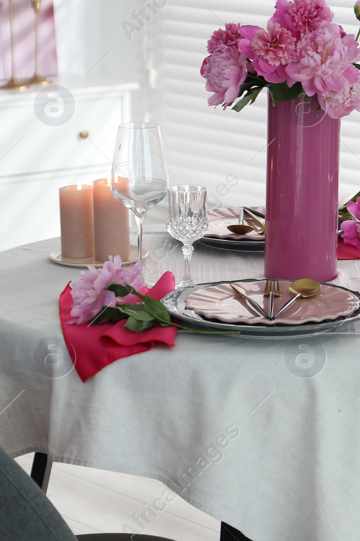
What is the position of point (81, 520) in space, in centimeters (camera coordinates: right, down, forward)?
(-25, 62, 294)

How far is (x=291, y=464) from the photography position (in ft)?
5.27

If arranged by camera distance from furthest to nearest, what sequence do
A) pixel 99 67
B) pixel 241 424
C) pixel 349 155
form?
pixel 99 67
pixel 349 155
pixel 241 424

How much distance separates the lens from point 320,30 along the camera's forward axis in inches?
68.7

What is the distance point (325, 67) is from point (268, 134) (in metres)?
0.17

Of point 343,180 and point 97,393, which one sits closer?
point 97,393

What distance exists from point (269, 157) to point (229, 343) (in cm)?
41

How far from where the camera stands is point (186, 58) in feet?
15.4

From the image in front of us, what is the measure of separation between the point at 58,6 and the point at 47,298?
3.17 m

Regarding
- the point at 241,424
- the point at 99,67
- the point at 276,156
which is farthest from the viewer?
the point at 99,67

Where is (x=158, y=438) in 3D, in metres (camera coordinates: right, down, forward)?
(-0.03, 0.23, 1.64)

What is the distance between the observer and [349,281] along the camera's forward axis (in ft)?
6.50

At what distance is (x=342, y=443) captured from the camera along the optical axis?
1.59m

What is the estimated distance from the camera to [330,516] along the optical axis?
1579mm

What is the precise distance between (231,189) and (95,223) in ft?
8.30

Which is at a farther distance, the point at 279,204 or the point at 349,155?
the point at 349,155

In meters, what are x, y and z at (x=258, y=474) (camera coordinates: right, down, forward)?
(0.11, 0.28, 1.62)

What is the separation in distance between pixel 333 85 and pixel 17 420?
0.69 meters

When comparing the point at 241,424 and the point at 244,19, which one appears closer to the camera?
the point at 241,424

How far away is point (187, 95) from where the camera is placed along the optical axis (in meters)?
4.72

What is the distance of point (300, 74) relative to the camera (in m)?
1.76

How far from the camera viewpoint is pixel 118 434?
5.41ft

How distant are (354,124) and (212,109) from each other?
0.92 metres
